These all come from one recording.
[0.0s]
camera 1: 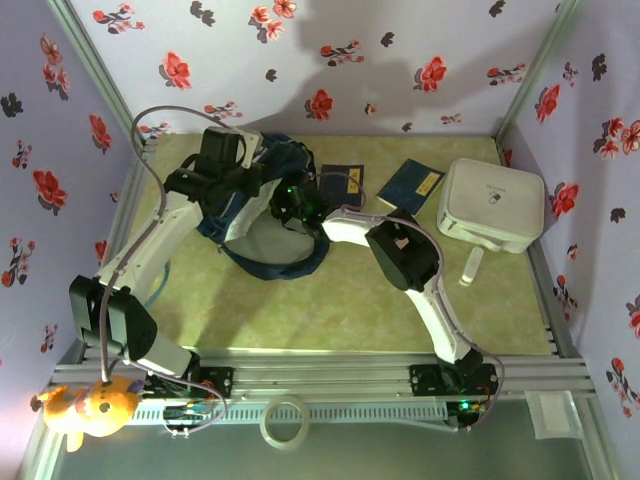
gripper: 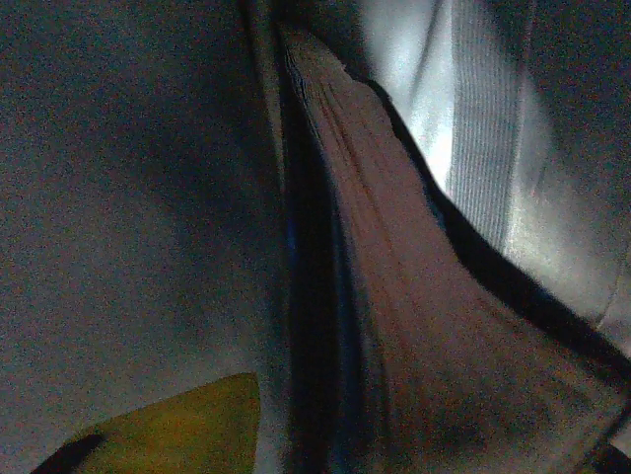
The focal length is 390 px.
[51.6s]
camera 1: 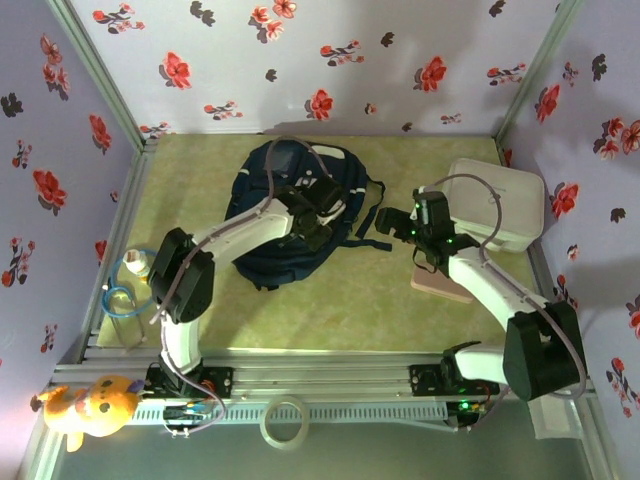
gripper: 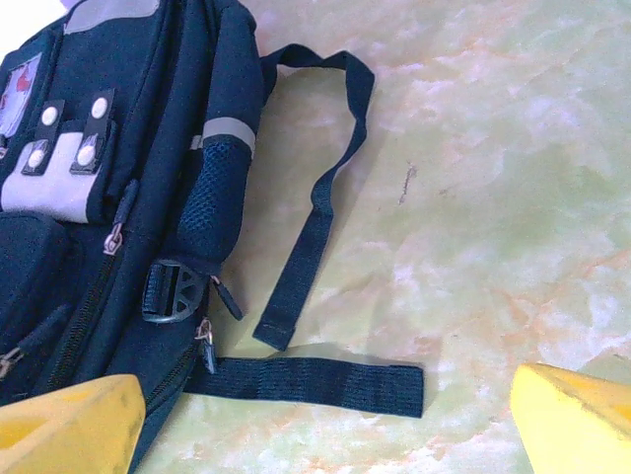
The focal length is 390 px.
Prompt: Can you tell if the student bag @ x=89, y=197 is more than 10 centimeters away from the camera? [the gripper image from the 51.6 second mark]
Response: yes

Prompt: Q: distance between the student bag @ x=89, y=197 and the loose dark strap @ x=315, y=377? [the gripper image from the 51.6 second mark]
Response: 16.8 centimeters

